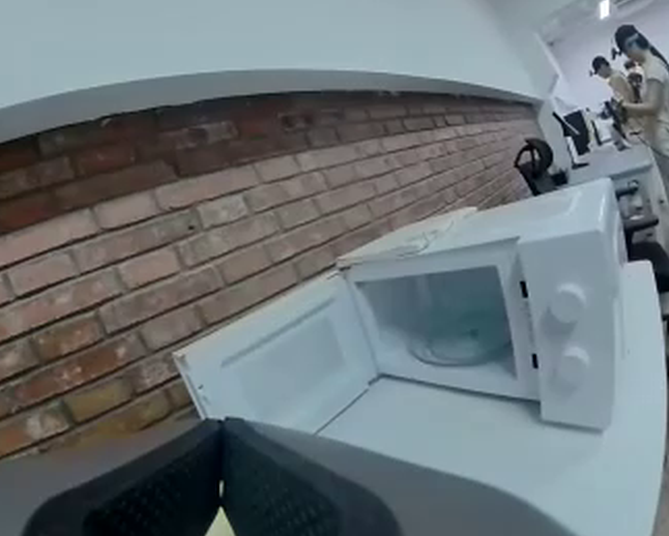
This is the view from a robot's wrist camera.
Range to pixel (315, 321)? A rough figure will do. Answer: 23 inches
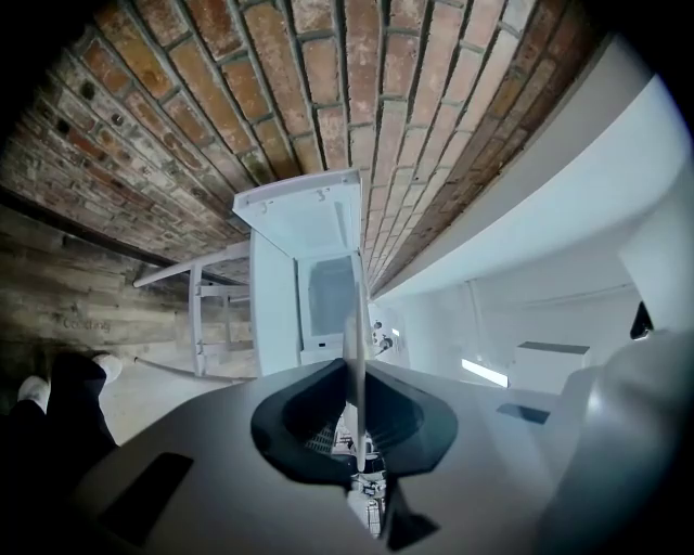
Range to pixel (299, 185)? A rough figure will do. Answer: 10 inches
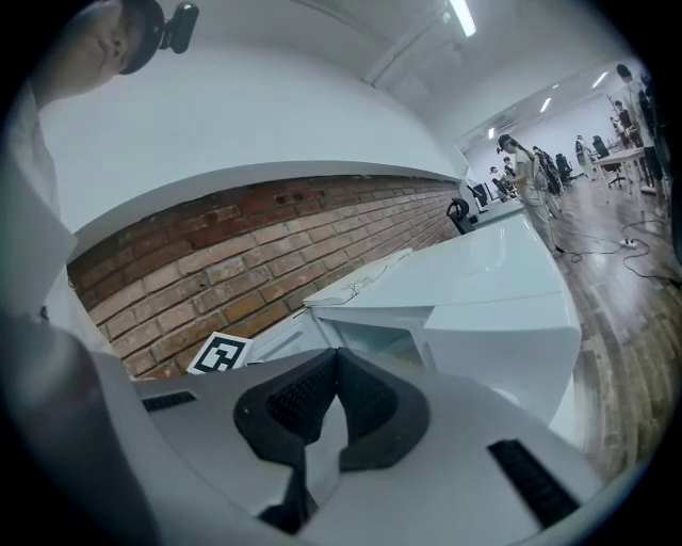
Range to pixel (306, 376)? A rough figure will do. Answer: 3 inches
